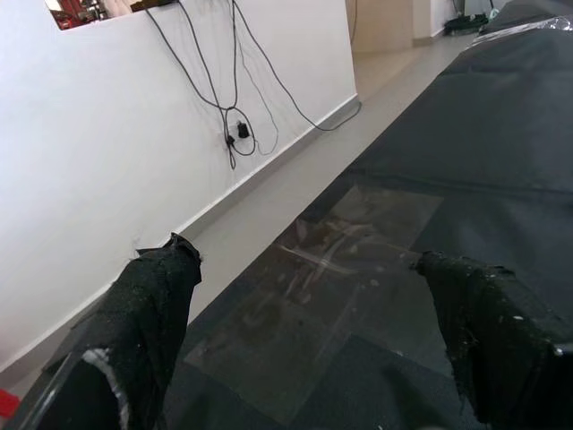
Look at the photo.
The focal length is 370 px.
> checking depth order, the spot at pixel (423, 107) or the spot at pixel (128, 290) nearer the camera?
The spot at pixel (128, 290)
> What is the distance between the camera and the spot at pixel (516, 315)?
65 mm
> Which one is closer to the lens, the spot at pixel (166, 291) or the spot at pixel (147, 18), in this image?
The spot at pixel (166, 291)
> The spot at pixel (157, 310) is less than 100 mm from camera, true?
Yes
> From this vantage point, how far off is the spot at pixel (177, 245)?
98 mm
